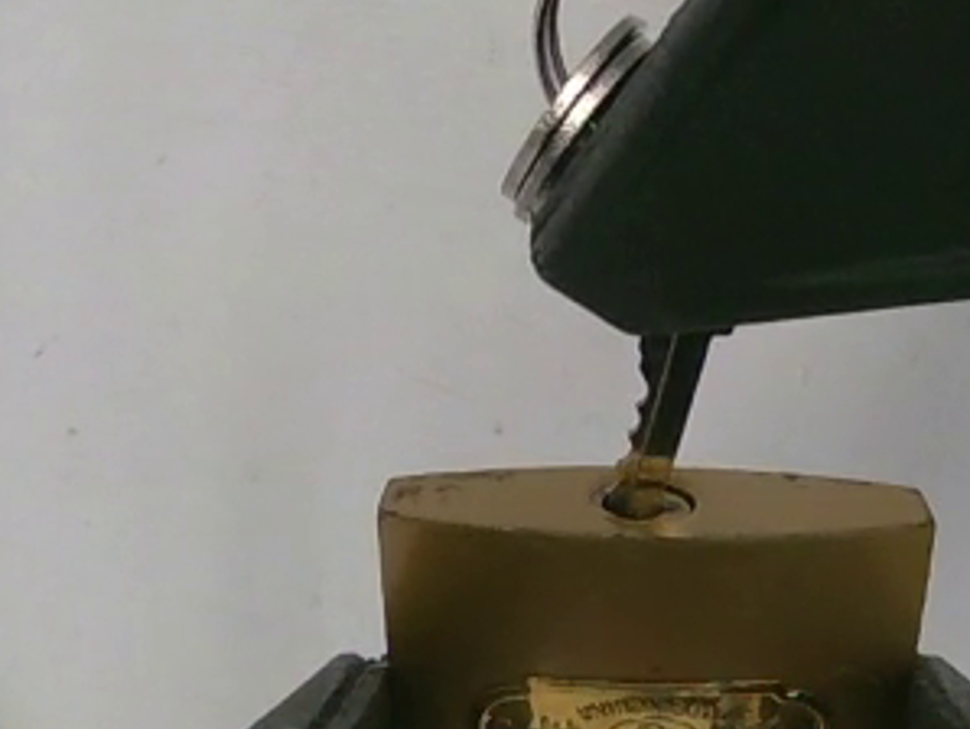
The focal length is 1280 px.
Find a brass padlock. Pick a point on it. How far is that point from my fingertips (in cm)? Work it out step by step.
Where the fingertips would meet: at (656, 678), depth: about 14.9 cm
Brass padlock: at (642, 698), depth: about 13.3 cm
Forward = object depth - fingertip depth = 13.3 - 14.9 = -1.6 cm
Right of the fingertips: about -0.1 cm
Down from the fingertips: about 0.0 cm
Distance = sqrt(forward^2 + right^2 + down^2) = sqrt((-1.6)^2 + (-0.1)^2 + 0.0^2) = 1.6 cm
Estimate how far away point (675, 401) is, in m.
0.125
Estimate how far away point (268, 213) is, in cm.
37.8
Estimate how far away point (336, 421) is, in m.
0.383
